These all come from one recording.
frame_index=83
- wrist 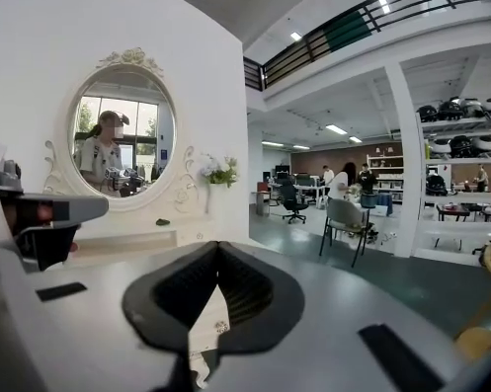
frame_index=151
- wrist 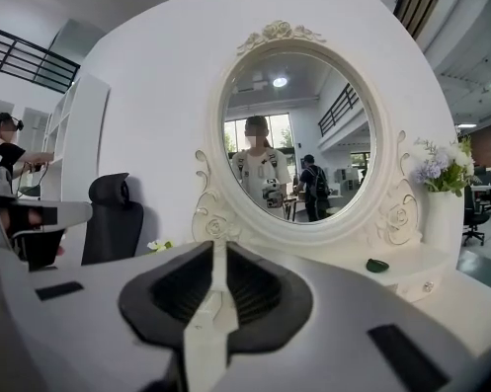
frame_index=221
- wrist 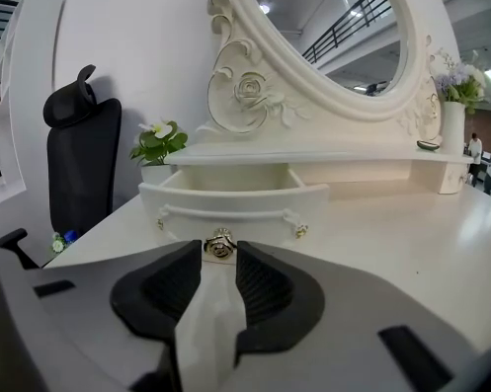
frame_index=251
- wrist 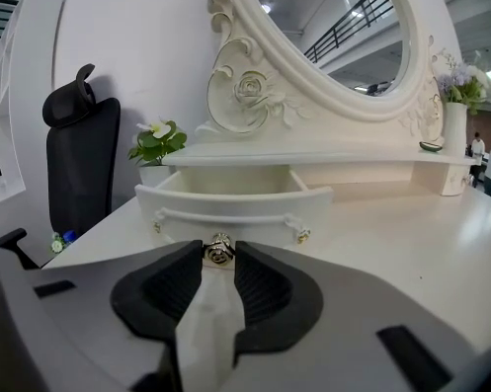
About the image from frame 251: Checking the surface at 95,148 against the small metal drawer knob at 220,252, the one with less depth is the small metal drawer knob at 220,252.
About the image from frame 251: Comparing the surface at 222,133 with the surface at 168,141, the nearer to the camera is the surface at 168,141.
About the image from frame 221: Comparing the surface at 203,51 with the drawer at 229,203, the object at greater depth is the surface at 203,51.
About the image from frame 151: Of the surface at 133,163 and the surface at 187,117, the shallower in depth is the surface at 187,117.
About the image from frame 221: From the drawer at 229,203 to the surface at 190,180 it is 0.3 ft.
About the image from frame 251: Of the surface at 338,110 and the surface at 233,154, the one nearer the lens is the surface at 233,154.
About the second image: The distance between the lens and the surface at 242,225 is 1.3 ft.
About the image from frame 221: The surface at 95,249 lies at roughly 0.4 ft from the camera.
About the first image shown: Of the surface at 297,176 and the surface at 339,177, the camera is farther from the surface at 297,176.
